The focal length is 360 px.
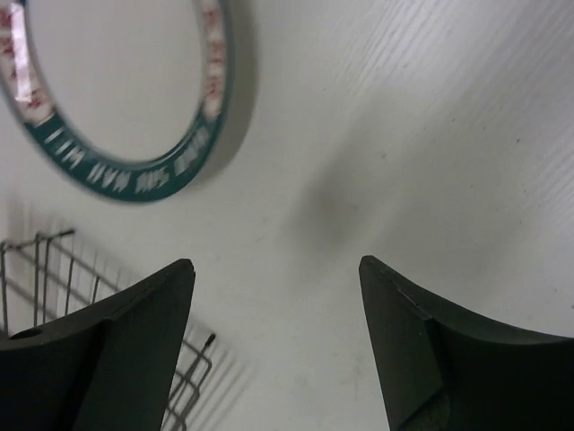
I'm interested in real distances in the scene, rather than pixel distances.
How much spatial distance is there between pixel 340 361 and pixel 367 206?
135 millimetres

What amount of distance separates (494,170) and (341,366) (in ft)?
0.608

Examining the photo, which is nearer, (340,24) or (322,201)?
(340,24)

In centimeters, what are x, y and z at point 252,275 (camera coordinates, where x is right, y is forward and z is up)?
(-2.8, 27.7, -4.4)

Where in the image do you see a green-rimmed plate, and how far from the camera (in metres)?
[134,175], 0.257 metres

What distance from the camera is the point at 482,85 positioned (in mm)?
169

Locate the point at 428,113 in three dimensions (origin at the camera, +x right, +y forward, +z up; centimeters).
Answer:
(7.2, 18.3, 5.4)

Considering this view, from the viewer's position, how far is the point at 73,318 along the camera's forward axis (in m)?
0.086

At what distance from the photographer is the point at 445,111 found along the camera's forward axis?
17.9cm

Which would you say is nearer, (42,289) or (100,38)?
(100,38)

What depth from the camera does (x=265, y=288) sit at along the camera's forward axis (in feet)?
0.911

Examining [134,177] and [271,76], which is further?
[134,177]

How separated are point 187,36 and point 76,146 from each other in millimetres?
136

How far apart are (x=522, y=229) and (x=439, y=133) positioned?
68mm

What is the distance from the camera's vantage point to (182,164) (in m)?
0.230

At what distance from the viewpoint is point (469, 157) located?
18.4cm

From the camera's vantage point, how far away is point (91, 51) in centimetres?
25.0

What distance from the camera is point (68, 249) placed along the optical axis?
0.359m
